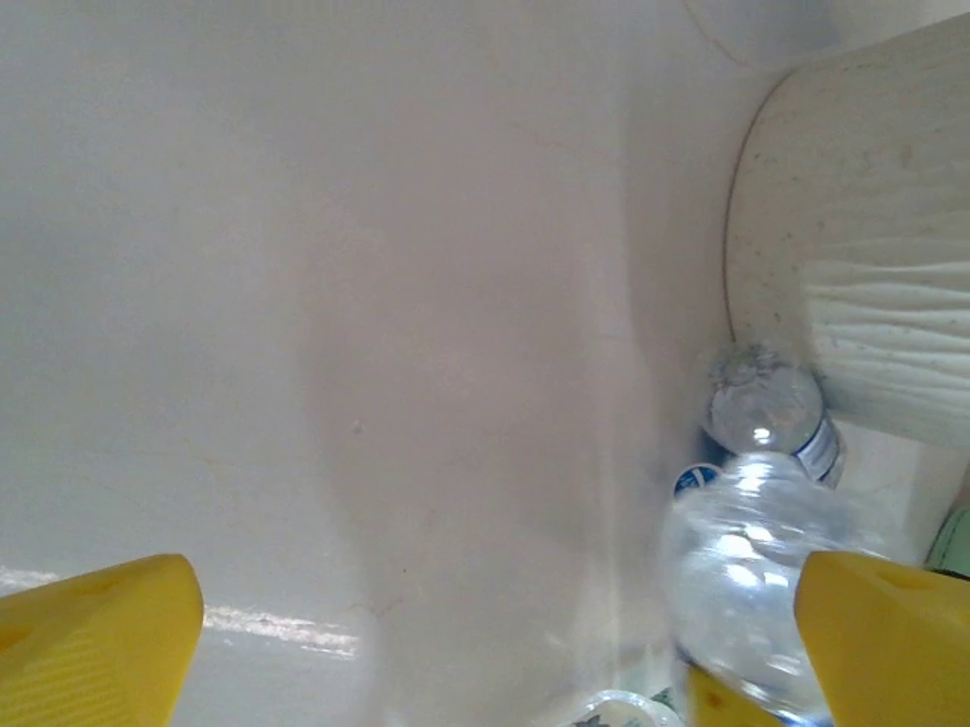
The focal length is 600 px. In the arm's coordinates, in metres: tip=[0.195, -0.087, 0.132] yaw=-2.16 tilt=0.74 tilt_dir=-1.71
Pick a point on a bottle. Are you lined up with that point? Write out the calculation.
Bottle: at (763, 397)
Where the gripper would land if lowered vertically: (253, 433)
Gap right in the picture ≈ 0.220 m
Gap up in the picture ≈ -0.012 m, after correcting for the viewing angle (in raw pixels, the point is above the landing spot)
Picture right, in the arm's axes = (cos(yaw), sin(yaw)) = (cos(-2.16), sin(-2.16)) = (-0.556, -0.831)
Picture up, in the arm's axes = (-sin(yaw), cos(yaw)) = (0.831, -0.556)
Move = gap right * picture right + gap up * picture up = 0.220 * (-0.556, -0.831) + (-0.012) * (0.831, -0.556) = (-0.132, -0.176) m
Target = tip + move = (0.195, -0.087) + (-0.132, -0.176) = (0.063, -0.263) m
Distance to move = sqrt((-0.132)^2 + (-0.176)^2) = 0.220 m
Lined up (within 0.02 m)? 0.220 >= 0.02, so no
